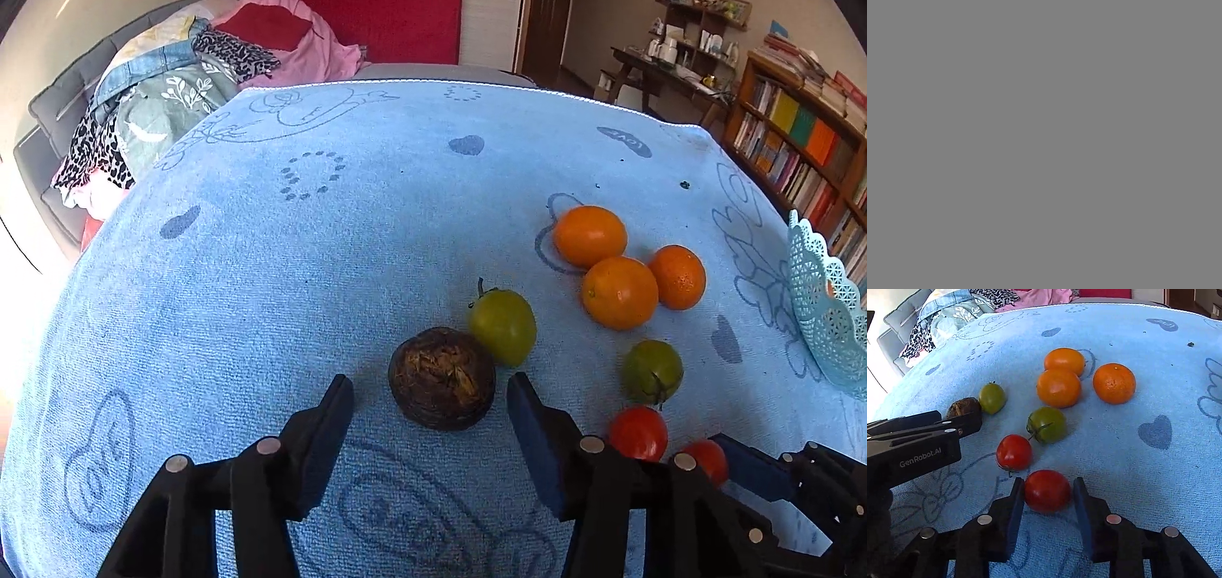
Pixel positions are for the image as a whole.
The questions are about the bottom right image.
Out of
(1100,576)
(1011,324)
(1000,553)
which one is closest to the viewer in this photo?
(1000,553)

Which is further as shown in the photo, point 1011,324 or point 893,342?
point 893,342

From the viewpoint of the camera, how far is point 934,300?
86.4cm

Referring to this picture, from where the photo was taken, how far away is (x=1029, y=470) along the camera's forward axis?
14.6 cm

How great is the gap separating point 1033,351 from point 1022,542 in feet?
0.80

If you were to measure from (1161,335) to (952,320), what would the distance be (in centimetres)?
100.7

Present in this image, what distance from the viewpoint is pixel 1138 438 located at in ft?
0.46

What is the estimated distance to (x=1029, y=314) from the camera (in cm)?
40.0

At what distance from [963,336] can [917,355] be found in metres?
1.10

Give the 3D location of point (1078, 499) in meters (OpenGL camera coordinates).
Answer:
(0.019, -0.036, -0.101)

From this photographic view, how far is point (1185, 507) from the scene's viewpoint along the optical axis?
98mm

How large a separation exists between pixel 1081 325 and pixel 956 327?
825mm

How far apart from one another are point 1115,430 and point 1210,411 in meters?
0.10

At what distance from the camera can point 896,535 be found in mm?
124

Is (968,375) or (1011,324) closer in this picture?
(968,375)

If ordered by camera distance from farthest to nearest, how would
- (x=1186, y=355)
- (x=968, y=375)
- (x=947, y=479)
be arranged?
1. (x=968, y=375)
2. (x=1186, y=355)
3. (x=947, y=479)

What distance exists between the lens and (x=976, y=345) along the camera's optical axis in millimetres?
339

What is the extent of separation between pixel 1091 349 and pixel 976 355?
0.637ft

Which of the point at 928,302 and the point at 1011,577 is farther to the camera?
the point at 928,302

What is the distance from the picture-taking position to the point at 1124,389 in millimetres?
150

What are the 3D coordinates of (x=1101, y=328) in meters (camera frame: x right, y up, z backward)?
(0.095, 0.177, -0.282)

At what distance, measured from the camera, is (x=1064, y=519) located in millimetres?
117

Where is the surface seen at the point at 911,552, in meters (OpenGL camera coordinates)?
(-0.053, -0.047, -0.052)
